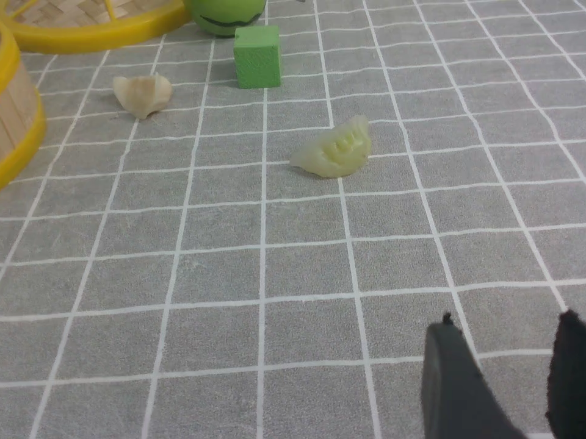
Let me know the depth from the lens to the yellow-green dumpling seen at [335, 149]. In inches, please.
I'd say 13.9 inches.

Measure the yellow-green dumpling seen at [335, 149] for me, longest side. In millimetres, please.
Probably 49 millimetres.

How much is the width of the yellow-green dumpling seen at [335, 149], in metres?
0.031 metres

